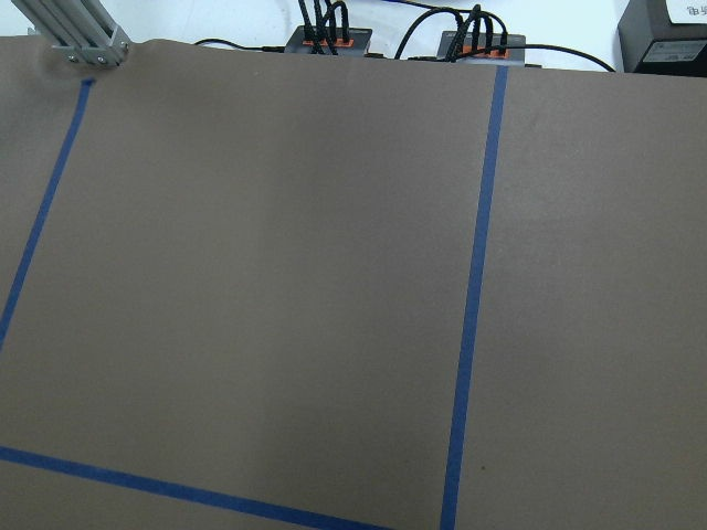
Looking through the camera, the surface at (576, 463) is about 0.360 m away.
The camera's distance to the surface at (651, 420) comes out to 0.362 m.
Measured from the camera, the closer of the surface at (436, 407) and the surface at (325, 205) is the surface at (436, 407).
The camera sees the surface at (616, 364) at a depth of 0.376 m.
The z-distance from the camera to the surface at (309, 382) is 0.399 m.
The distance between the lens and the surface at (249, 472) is 0.385 m.
